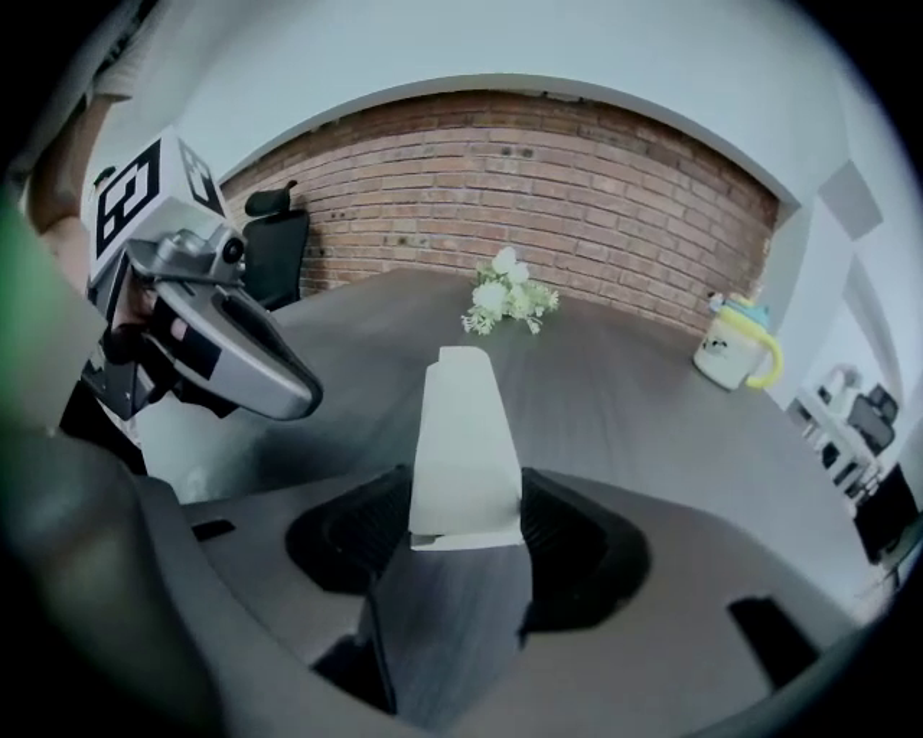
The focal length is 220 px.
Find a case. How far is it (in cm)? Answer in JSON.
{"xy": [462, 433], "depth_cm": 12.1}
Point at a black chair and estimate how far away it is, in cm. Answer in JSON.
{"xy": [276, 229], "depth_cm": 72.7}
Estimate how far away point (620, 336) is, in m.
0.389
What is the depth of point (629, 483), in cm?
13.6
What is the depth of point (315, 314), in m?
0.349
